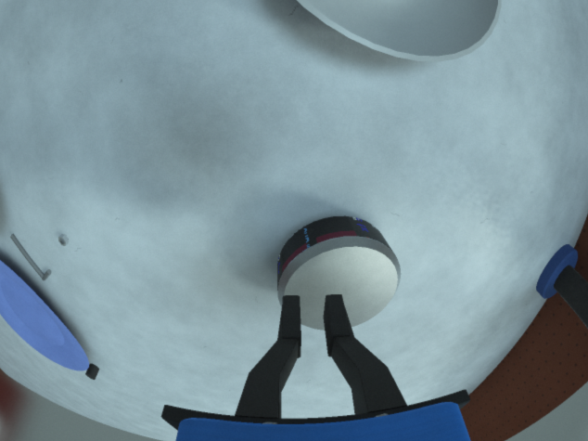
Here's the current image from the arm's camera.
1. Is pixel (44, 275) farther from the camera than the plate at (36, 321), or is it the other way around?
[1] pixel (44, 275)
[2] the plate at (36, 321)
2
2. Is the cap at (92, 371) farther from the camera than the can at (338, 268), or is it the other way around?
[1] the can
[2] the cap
2
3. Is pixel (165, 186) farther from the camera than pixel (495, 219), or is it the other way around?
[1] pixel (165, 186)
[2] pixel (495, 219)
2
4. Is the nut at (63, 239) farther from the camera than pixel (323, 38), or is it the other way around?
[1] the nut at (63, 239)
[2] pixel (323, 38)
1
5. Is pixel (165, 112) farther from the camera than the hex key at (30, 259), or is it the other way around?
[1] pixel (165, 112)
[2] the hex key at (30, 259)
2
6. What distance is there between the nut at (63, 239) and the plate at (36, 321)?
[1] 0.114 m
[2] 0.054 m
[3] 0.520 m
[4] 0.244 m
4
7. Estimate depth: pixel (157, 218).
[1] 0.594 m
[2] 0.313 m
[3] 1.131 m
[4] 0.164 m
4
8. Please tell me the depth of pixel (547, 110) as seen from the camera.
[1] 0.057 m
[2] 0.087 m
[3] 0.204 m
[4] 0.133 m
4
